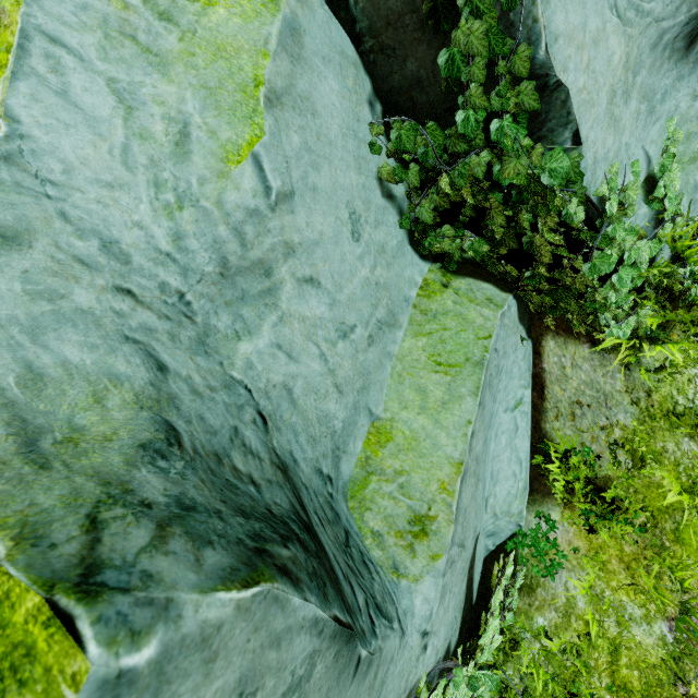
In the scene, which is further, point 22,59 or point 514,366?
point 514,366

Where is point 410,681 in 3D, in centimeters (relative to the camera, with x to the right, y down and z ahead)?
(39, 208, 219)

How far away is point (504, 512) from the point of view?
3.62 m

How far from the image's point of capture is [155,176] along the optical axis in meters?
1.76

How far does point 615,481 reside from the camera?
3367 mm

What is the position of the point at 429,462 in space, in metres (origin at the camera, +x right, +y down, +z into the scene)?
(0.60, 0.85, 2.59)

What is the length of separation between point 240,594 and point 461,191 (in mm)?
2742

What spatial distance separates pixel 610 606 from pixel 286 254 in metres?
4.13

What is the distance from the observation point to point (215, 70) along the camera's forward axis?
1.85m

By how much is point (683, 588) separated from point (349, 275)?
12.5 ft

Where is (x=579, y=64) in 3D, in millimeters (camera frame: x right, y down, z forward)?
(1438, -1771, 2176)

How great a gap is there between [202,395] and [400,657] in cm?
178

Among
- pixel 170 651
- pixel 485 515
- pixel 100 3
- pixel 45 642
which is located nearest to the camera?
pixel 45 642

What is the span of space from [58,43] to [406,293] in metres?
2.55

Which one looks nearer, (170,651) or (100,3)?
(170,651)

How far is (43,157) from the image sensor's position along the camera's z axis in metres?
1.51

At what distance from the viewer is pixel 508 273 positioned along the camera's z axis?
327cm

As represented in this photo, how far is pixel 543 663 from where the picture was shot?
317 cm

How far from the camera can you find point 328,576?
3.98 ft

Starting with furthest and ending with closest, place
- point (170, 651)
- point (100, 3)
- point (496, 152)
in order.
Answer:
point (496, 152), point (100, 3), point (170, 651)

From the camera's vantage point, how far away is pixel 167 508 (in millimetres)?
881

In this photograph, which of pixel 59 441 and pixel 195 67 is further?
pixel 195 67

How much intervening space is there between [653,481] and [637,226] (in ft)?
8.07
